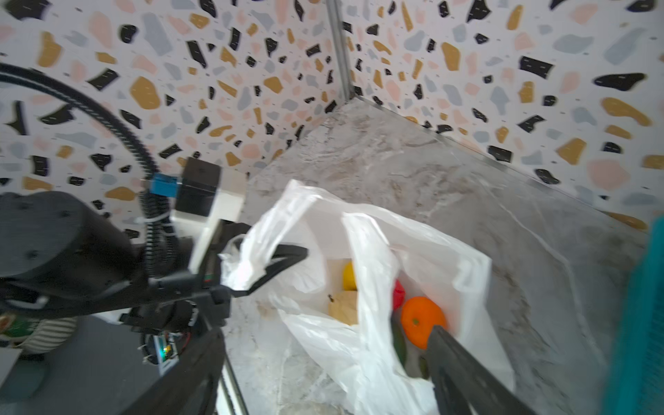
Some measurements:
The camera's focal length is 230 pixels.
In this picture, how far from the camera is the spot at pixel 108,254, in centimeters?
About 18.2 cm.
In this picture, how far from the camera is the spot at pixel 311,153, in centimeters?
About 73.5 cm.
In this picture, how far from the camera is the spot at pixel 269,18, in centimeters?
About 60.8 cm.
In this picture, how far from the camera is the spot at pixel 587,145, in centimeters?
About 42.0 cm.
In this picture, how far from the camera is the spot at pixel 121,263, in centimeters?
About 19.3 cm.
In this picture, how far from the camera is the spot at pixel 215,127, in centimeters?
About 66.8 cm.
